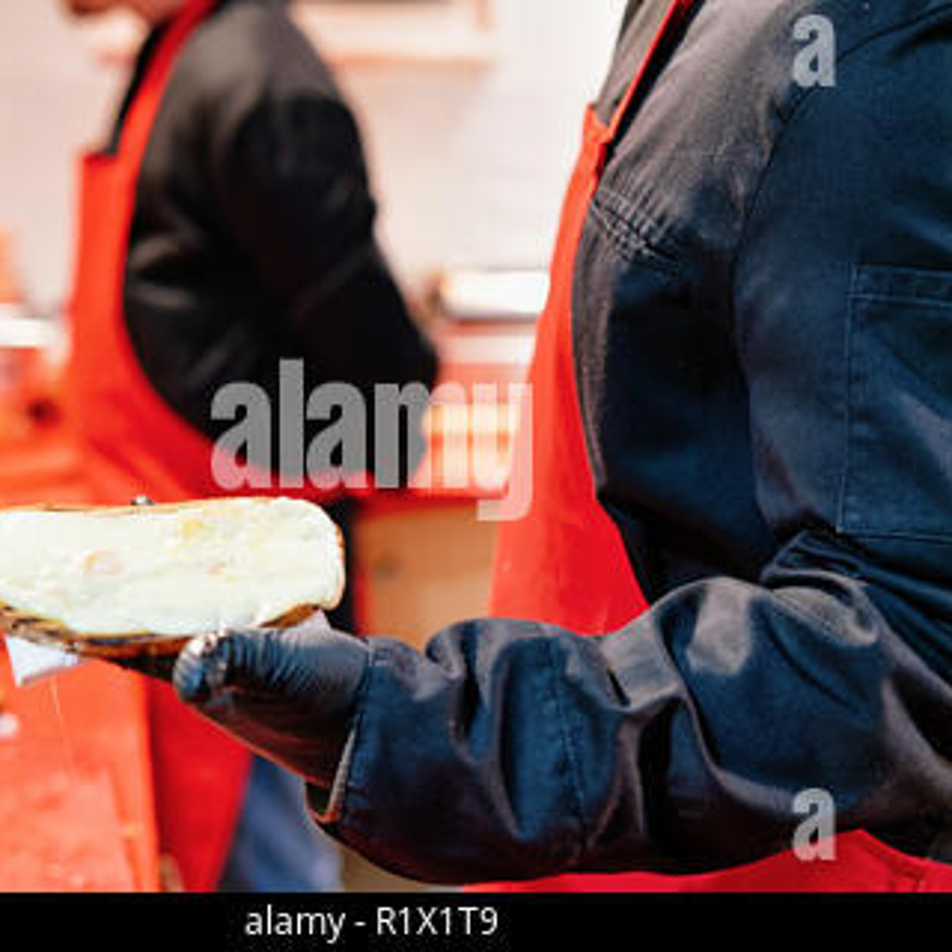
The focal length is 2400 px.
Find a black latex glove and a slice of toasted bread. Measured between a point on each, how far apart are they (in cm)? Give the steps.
Black latex glove: at (278, 691), depth ~ 126.8 cm
Slice of toasted bread: at (147, 572), depth ~ 139.0 cm
Offset across the image ~ 9.9 cm
Depth offset = 139.0 - 126.8 = 12.2 cm
Total distance = sqrt(offset across the image**2 + depth offset**2) = sqrt(9.9**2 + 12.2**2) = 15.7 cm
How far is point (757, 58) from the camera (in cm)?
140.1
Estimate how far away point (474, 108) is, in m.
3.789
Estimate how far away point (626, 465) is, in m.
1.502
